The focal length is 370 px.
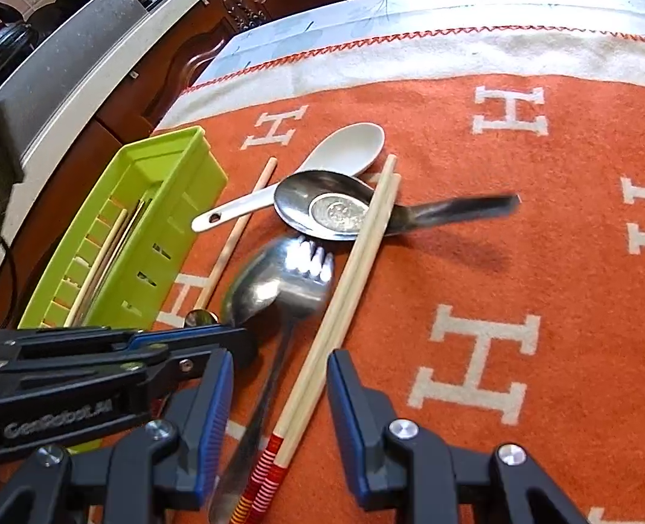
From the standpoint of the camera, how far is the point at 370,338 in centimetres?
15.7

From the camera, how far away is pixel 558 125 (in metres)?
0.17

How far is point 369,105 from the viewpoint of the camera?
0.781 ft

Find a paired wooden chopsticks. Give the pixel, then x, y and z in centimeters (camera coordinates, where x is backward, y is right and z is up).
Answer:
(338,319), at (-15.9, 0.7, -2.5)

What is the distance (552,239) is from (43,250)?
18.95 inches

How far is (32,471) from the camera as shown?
2.03 inches

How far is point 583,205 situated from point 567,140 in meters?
0.04

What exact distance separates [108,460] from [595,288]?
17.7 centimetres

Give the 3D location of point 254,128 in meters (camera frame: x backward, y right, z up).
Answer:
(-0.282, -0.053, 0.108)

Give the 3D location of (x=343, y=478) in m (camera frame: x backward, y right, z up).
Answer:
(-0.129, 0.010, -0.086)

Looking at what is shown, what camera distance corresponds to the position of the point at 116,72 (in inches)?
15.40

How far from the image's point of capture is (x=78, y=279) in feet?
0.85

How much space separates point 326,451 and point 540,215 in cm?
14.1

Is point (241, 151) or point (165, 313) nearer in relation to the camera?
point (165, 313)

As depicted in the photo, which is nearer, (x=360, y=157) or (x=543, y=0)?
(x=360, y=157)

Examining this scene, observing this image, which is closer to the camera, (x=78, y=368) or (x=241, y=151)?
(x=78, y=368)

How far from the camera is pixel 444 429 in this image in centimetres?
12.5

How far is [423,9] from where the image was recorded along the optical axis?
11.46 inches
